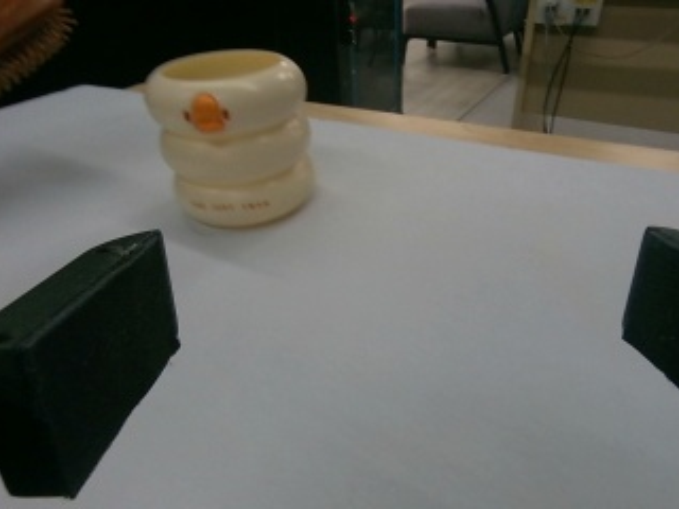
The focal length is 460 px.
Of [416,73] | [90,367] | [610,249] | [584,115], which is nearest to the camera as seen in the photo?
[90,367]

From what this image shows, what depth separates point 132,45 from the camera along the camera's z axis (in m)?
1.421

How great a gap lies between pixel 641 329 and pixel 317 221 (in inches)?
10.00

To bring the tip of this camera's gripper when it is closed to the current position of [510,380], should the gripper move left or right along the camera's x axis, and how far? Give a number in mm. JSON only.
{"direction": "right", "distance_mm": 61}

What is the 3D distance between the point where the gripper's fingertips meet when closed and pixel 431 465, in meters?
0.100

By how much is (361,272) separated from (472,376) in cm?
9.4

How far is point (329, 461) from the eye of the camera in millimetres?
181

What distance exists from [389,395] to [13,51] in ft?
1.209

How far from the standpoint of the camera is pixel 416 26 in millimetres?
3111

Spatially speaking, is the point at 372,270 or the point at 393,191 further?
the point at 393,191

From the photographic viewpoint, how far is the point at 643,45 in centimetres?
120.4

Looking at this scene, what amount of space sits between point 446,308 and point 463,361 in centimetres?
3.7

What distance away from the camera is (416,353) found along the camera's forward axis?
0.221m

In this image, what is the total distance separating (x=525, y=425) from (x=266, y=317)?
13.7 centimetres

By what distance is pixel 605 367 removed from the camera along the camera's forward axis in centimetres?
20.3

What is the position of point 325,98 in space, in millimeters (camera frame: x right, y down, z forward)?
(-46, -552, 1636)

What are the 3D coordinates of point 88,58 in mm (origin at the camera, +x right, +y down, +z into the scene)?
(-697, -546, 1316)

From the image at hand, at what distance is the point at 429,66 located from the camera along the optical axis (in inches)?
132.82

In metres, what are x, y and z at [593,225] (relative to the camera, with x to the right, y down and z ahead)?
(0.169, -0.019, 0.297)

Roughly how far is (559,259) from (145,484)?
241 mm

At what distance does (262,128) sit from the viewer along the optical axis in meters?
0.289

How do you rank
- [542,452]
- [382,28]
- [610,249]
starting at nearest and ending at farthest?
[542,452]
[610,249]
[382,28]

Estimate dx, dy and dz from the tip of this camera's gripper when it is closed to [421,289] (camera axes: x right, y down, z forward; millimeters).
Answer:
(31, 13, 148)

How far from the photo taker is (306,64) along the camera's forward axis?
5.044 feet

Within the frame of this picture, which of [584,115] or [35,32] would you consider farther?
[584,115]

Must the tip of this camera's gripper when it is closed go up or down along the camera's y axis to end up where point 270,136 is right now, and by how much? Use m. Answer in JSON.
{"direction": "up", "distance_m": 0.081}

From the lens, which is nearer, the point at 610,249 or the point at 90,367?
the point at 90,367
